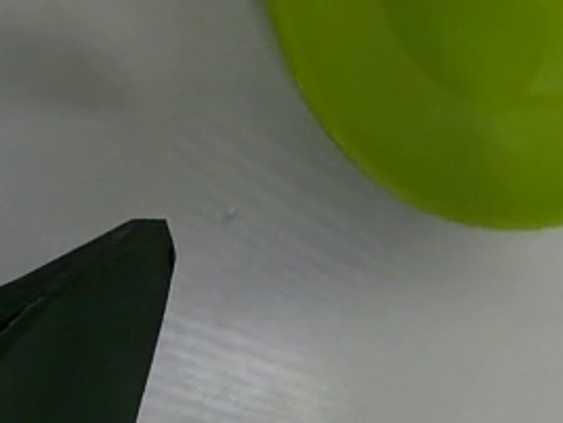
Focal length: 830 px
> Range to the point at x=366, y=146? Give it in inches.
Roughly 6.9 in
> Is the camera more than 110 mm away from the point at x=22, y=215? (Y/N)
Y
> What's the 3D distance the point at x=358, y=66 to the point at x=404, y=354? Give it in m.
Roughly 0.086 m
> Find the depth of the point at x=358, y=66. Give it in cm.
Roughly 17.0 cm
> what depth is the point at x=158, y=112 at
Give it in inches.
Roughly 6.7 in
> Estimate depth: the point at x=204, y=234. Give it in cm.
Roughly 18.6 cm
